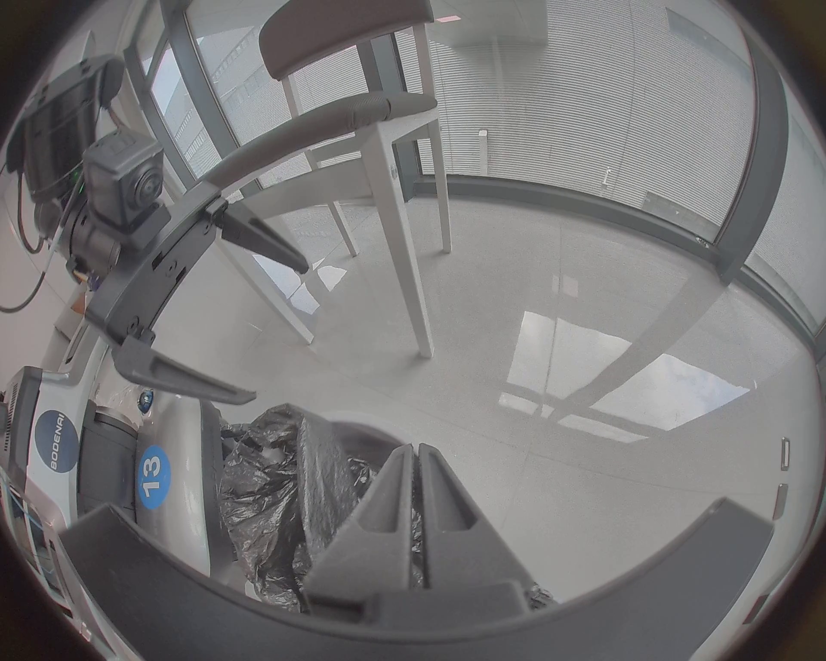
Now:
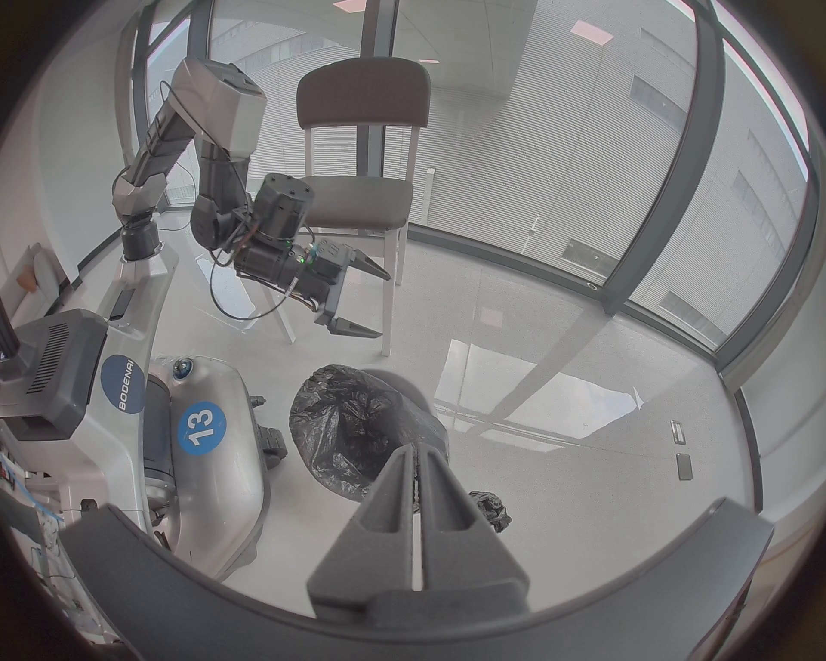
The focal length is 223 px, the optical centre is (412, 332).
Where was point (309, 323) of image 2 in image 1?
[335, 315]
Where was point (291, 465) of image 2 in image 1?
hidden
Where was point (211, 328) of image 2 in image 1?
[235, 331]
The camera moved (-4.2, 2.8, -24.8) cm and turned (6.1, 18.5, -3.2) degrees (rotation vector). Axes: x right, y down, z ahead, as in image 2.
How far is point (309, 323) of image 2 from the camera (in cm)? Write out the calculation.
Match in image 1: (335, 315)
Lens distortion: small
With the camera's turn undone = (335, 315) rotated by (-6.1, -18.5, 3.2) degrees = (242, 331)
Parallax in x = 242 - 309 = -67 px
Pixels from centre = 242 - 412 = -170 px
Depth = (focal length * move right - pixels from centre * move ahead) / parallax = (223 * (-4.2) - (-170) * (-24.8)) / (-67) = (-936.6 - 4216) / (-67) = -5152.6 / (-67) = 76.9 cm
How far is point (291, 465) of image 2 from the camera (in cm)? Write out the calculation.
Match in image 1: hidden, so can't triangulate
Estimated depth ≈ 46.0 cm
